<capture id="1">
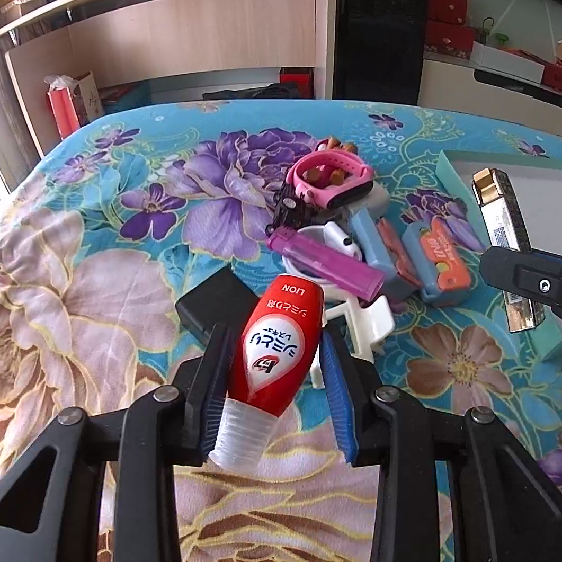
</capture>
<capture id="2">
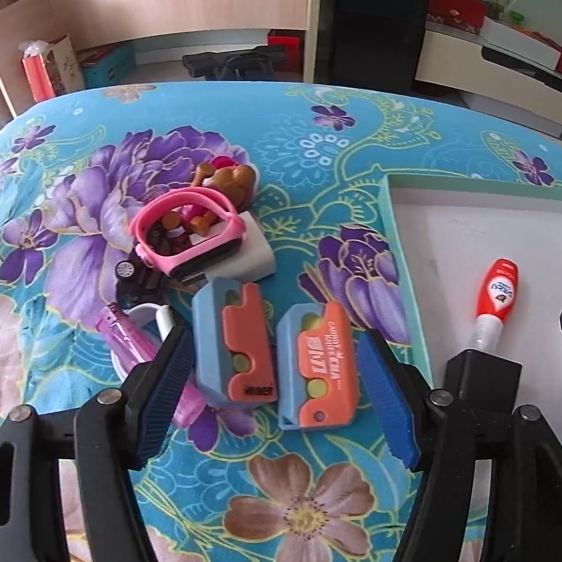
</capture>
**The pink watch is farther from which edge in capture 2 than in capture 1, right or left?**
Right

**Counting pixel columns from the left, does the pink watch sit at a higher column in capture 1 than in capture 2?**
Yes

